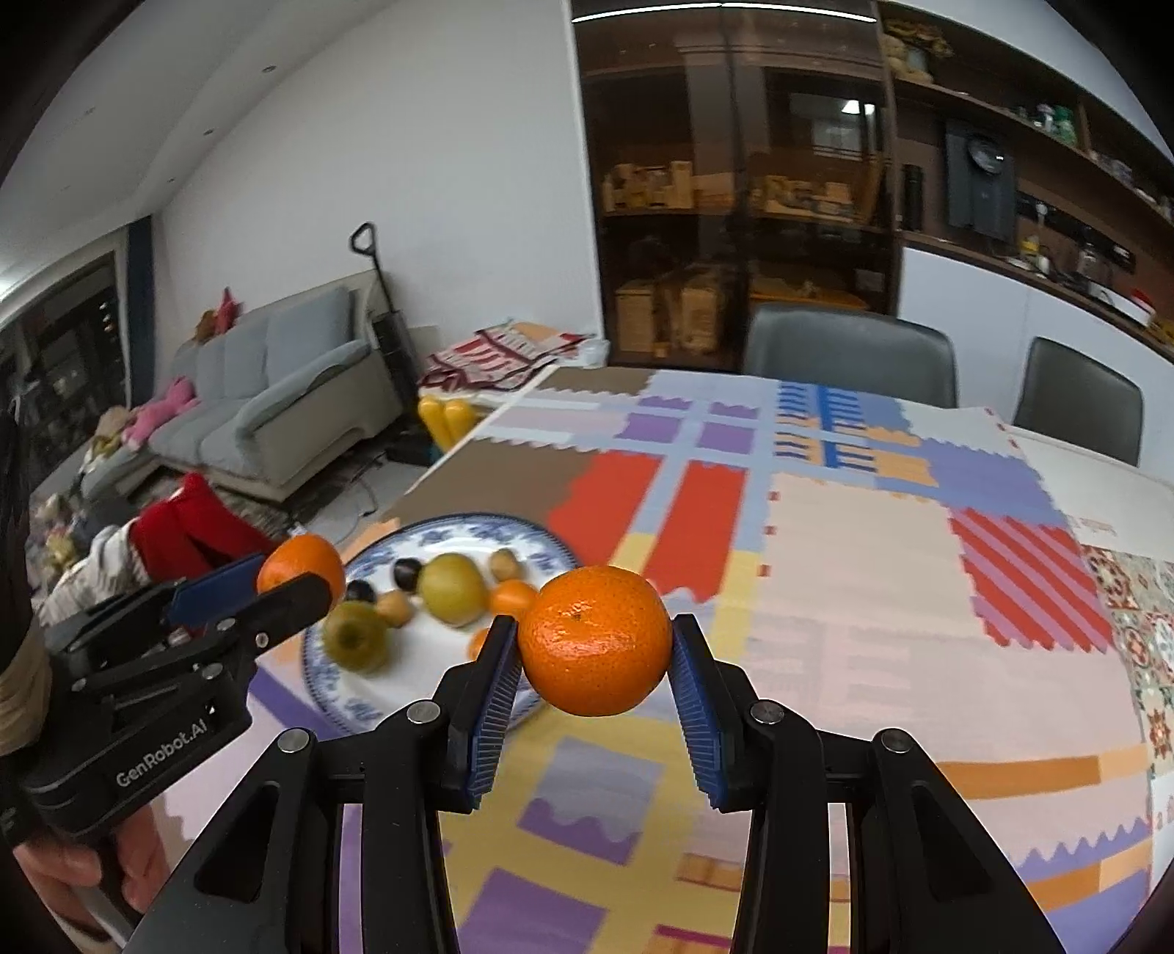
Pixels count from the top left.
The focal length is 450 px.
> Width of the tangerine near x=596, y=630 please.
0.037 m
> Looking at this photo, is the tangerine near x=596, y=630 or the red garment near x=218, y=534 farther from where the picture was taken?
the red garment
